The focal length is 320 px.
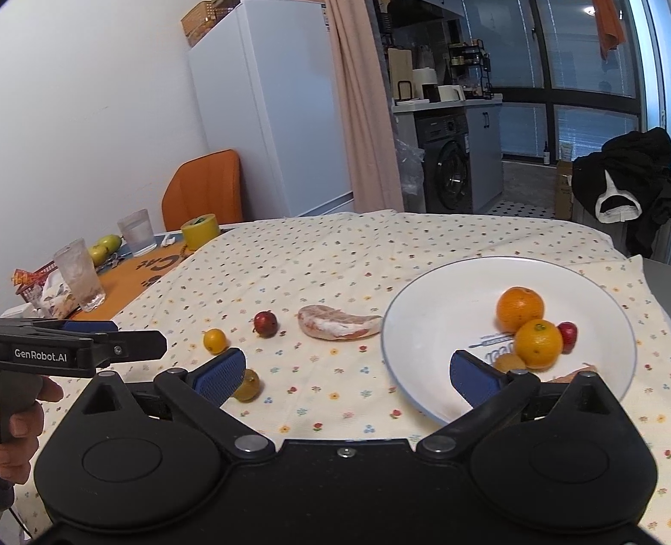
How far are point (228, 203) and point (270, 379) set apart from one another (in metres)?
0.978

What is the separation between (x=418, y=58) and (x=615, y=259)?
2497mm

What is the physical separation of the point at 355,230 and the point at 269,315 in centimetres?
24.7

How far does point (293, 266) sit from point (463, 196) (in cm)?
179.7

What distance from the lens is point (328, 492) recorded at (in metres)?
0.044

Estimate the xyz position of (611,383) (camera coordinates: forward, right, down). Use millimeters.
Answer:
(144, 185, 74)

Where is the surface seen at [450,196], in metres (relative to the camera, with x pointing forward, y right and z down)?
(1.812, 0.695, -0.464)

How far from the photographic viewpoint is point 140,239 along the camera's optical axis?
2.225 ft

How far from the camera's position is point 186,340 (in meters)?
0.333

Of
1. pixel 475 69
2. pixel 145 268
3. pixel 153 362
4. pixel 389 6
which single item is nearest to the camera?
pixel 153 362

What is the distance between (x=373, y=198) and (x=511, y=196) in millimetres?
1782

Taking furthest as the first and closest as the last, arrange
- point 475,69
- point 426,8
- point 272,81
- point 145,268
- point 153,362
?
point 475,69, point 426,8, point 272,81, point 145,268, point 153,362

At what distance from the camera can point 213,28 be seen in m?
0.908

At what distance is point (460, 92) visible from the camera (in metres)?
1.670

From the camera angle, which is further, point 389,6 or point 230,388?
point 389,6

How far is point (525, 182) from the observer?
7.457 feet

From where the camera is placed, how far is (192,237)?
0.603 m

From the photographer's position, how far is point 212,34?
0.930 meters

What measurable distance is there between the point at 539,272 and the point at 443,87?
1.884 metres

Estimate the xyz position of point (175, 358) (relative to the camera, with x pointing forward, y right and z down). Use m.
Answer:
(0.309, -0.175, 0.092)

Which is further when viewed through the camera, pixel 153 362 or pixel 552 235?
pixel 552 235

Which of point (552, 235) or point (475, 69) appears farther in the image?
point (475, 69)

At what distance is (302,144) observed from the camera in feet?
3.567
